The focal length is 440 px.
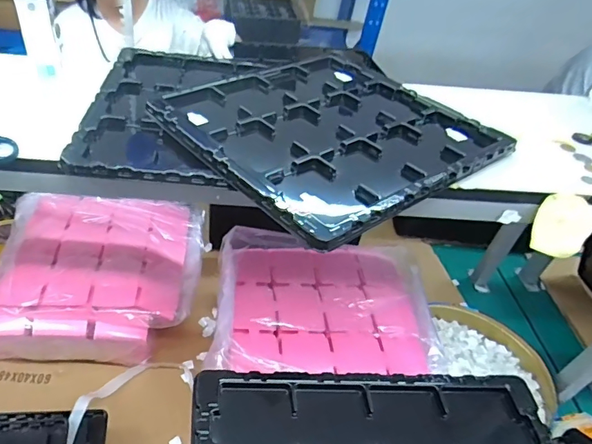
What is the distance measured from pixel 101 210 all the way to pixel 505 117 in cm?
78.6

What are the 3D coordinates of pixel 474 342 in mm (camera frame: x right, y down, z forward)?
(353, 248, 941)

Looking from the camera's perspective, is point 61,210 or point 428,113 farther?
point 61,210

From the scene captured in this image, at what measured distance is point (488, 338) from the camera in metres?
0.95

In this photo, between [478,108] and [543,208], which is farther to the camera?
[478,108]

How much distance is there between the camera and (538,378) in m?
0.89

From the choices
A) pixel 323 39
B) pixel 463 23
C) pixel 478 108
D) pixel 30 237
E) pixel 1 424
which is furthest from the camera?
pixel 323 39

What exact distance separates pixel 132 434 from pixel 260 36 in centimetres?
191.0

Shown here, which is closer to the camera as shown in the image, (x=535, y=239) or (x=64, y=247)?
(x=535, y=239)

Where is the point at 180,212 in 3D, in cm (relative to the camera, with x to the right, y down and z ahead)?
(-24.9, -1.9, 91.9)

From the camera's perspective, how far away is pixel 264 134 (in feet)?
1.90

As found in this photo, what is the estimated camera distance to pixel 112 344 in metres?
0.72

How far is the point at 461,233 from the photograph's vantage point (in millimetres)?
1184

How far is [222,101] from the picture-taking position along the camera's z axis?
0.62 metres

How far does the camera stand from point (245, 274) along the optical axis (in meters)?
0.78

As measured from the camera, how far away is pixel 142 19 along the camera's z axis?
129.2cm

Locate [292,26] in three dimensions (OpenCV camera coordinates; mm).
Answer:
(-36, -883, 2139)

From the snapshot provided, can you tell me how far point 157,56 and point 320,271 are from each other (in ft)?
1.52

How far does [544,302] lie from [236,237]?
76.1 cm

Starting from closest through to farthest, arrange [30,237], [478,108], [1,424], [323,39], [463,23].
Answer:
[1,424] < [30,237] < [478,108] < [463,23] < [323,39]

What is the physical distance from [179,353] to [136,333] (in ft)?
0.49

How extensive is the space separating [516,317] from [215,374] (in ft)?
2.70

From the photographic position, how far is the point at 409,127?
24.47 inches
